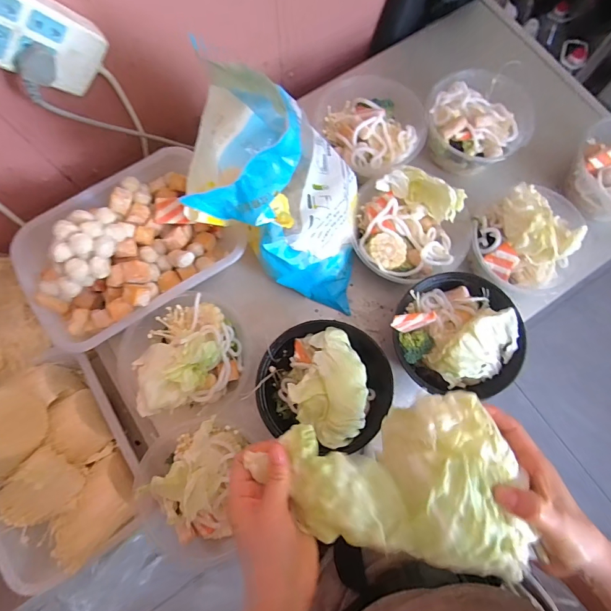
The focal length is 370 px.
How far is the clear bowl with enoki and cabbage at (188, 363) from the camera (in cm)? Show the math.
Edge pixels: (117, 356), (242, 356)
Real size ≈ 16.8 cm
Size in the image = 242 - 117 = 125 px
Distance from the camera = focal length * real size / size in the image = 370 * 16.8 / 125 = 49.7 cm
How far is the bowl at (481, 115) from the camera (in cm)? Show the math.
Edge pixels: (427, 120), (535, 120)
Real size ≈ 17.0 cm
Size in the image = 535 - 427 = 108 px
Distance from the camera = focal length * real size / size in the image = 370 * 17.0 / 108 = 58.2 cm
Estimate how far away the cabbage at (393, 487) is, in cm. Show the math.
Edge pixels: (290, 478), (523, 478)
Real size ≈ 20.8 cm
Size in the image = 523 - 290 = 233 px
Distance from the camera = focal length * real size / size in the image = 370 * 20.8 / 233 = 33.0 cm
